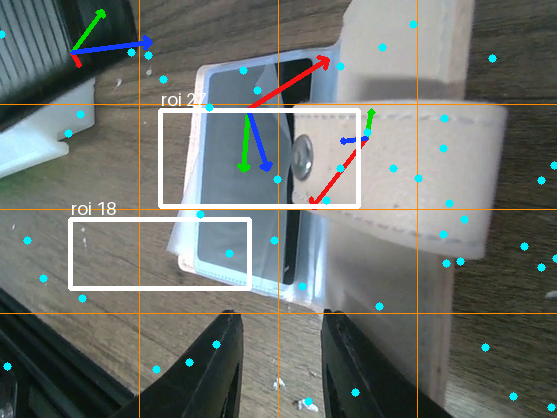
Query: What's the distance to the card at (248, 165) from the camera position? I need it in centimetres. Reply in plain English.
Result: From the viewpoint of this photo, the card at (248, 165) is 14.1 cm away.
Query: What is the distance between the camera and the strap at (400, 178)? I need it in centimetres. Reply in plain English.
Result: The camera is separated from the strap at (400, 178) by 5.1 cm.
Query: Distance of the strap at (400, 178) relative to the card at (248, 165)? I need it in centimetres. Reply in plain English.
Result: distance from the card at (248, 165) to the strap at (400, 178) is roughly 9.6 cm
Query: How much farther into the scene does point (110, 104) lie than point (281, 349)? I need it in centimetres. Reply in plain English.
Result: Subtracting the depth of point (281, 349) from that of point (110, 104) gives 8.1 cm.
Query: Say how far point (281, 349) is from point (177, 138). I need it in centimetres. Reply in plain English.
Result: In the real scene, point (281, 349) and point (177, 138) are separated by 12.2 cm, point to point.
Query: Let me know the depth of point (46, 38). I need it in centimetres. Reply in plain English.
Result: By my estimate, point (46, 38) is 6.4 cm from the camera.
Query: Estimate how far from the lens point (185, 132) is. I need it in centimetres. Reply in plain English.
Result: By my estimate, point (185, 132) is 18.5 cm from the camera.
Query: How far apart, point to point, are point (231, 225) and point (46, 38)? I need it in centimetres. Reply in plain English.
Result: The direct distance between point (231, 225) and point (46, 38) works out to 9.5 cm.
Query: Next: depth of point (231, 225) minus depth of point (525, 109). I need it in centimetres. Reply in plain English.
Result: Depth-wise, point (231, 225) exceeds point (525, 109) by 4.8 cm.
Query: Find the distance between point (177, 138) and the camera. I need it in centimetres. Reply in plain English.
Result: From where the picture was taken, point (177, 138) is about 18.9 cm away.
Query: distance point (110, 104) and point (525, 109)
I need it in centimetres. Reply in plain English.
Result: Measured point to point, point (110, 104) and point (525, 109) are 23.1 cm apart.
